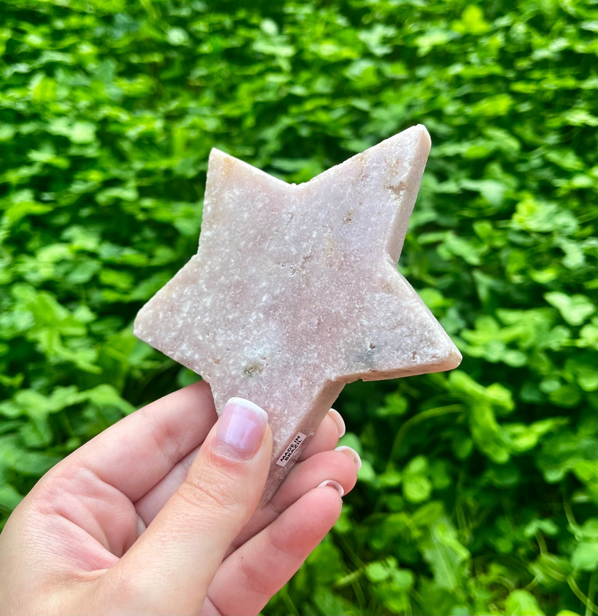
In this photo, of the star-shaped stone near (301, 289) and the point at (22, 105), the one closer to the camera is the star-shaped stone near (301, 289).
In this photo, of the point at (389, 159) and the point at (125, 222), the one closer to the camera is the point at (389, 159).
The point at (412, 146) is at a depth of 18.2 centimetres.
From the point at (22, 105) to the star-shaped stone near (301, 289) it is 15.3 centimetres.
